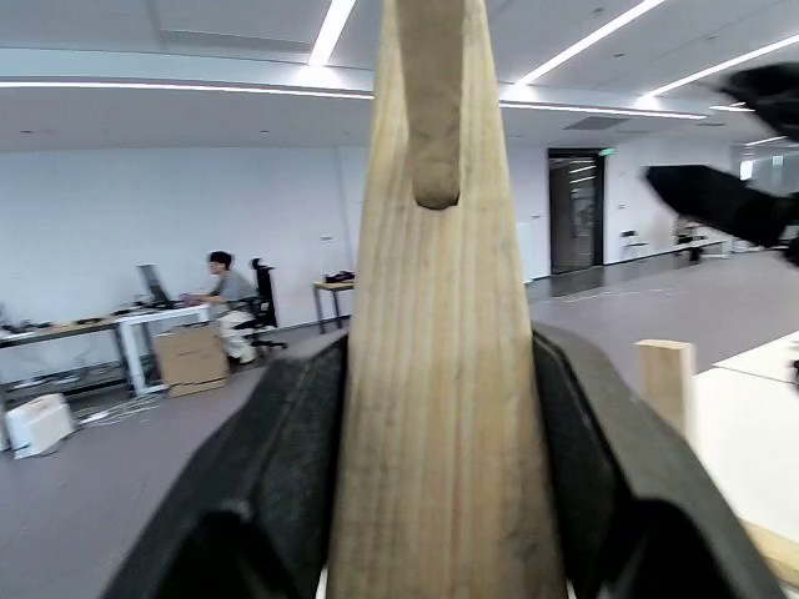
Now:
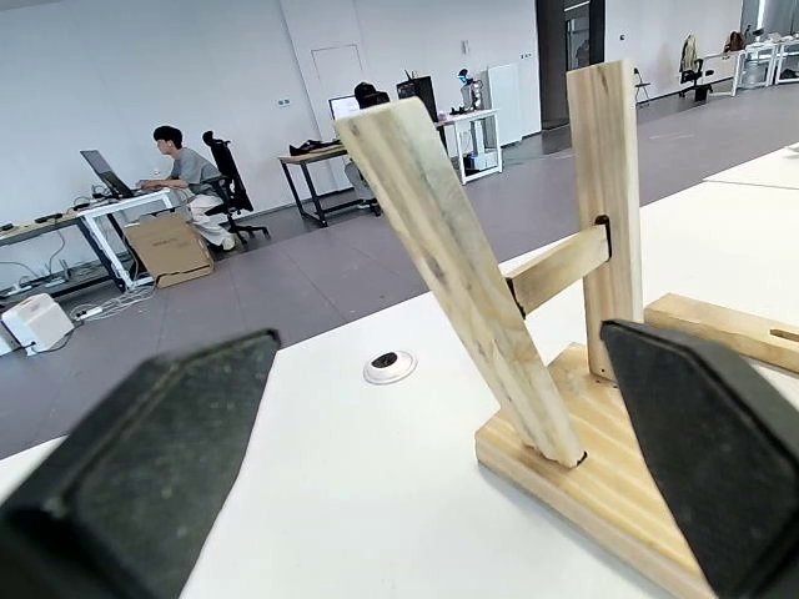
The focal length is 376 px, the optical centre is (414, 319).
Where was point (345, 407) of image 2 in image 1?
out of view
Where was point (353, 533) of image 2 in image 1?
out of view
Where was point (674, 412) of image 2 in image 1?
on the gripper
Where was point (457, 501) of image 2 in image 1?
out of view
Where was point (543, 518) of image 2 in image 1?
out of view
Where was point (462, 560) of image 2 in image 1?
out of view
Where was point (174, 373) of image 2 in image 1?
on the gripper
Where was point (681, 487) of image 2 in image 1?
on the gripper
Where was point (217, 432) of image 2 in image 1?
on the gripper
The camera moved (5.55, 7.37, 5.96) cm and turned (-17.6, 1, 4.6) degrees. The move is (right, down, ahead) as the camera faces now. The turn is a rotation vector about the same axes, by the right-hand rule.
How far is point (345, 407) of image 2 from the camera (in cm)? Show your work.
Same point in image 1: out of view, so can't triangulate
Estimated depth ≈ 35.8 cm
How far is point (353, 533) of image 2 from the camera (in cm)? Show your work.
Same point in image 1: out of view, so can't triangulate
Estimated depth ≈ 24.8 cm
